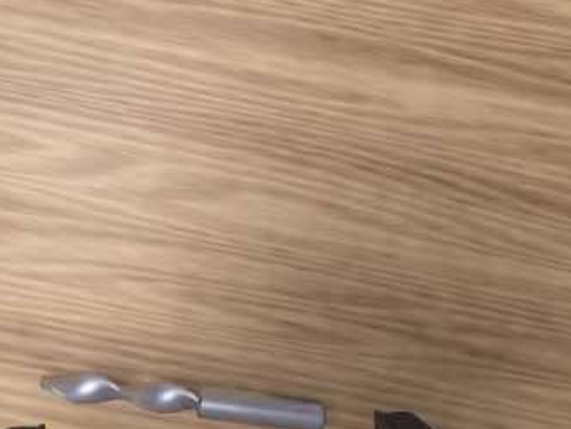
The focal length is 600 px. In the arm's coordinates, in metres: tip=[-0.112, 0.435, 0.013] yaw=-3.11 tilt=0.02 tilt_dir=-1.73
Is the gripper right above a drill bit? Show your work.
Drill bit: at (183, 398)
Spot straight below the gripper: (208, 368)
Offset right in the image ≈ -0.007 m
Offset up in the image ≈ -0.006 m
Image right, in the arm's axes = (cos(yaw), sin(yaw)) = (cos(-3.11), sin(-3.11)) = (-1.000, -0.032)
Image up, in the arm's axes = (-sin(yaw), cos(yaw)) = (0.032, -1.000)
Move = offset right * image right + offset up * image up = -0.007 * (-1.000, -0.032) + (-0.006) * (0.032, -1.000) = (0.007, 0.006) m
Target = tip + move = (-0.112, 0.435) + (0.007, 0.006) = (-0.105, 0.441) m
Distance to move = sqrt(0.007^2 + 0.006^2) = 0.009 m
Lined up (within 0.02 m)? 0.009 < 0.02, so yes
